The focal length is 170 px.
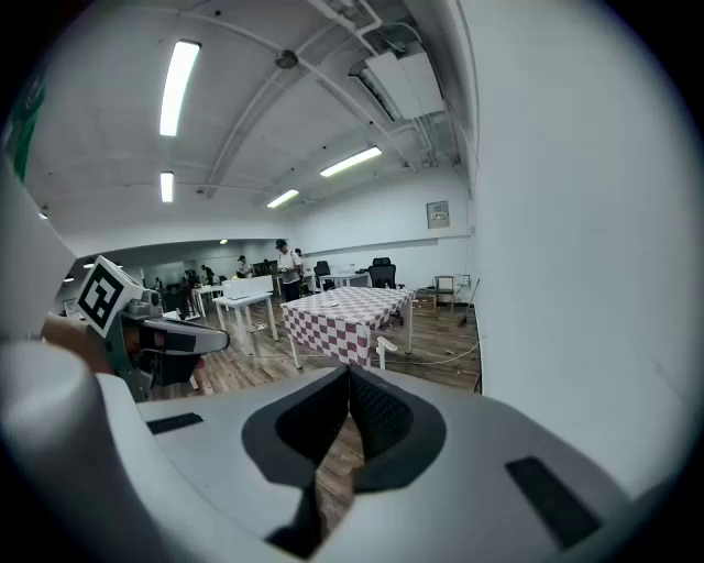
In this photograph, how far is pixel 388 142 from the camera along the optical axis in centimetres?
242.5

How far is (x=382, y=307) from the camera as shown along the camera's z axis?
4.097 feet

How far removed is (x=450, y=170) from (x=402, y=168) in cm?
103.4

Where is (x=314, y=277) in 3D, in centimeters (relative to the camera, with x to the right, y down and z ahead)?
(-121.8, -25.3, 548.8)

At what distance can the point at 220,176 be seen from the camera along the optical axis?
2.783 metres

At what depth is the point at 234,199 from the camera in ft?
13.091

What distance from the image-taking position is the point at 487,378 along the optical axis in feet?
3.018

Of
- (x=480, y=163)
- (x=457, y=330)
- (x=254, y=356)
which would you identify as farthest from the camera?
(x=457, y=330)

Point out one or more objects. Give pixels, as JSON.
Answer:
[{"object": "handle", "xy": [383, 346]}]

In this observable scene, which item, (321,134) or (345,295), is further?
(321,134)

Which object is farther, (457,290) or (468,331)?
(457,290)

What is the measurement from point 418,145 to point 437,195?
106.4cm

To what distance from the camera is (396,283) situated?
3.886 m

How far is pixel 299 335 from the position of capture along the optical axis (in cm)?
144.5

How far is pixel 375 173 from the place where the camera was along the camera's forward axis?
3258 mm

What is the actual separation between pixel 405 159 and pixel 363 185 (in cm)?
142.8

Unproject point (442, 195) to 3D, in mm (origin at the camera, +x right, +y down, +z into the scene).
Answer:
(1907, -1863, 2935)

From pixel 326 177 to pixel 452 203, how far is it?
9.622 ft
